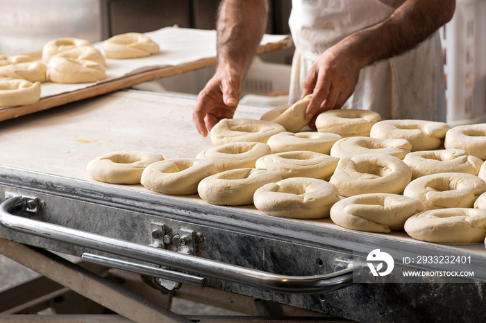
Compare the depth of the spot at (459, 229) and the spot at (116, 208); which is closer to the camera?
Answer:
The spot at (459, 229)
From the spot at (116, 208), how far is the pale dough at (374, 212)? A rough figure will do.
Answer:
About 0.4m
At what distance from the camera does the pale dough at (374, 212) appear? A rough figure will do.
Answer:
About 1.2m
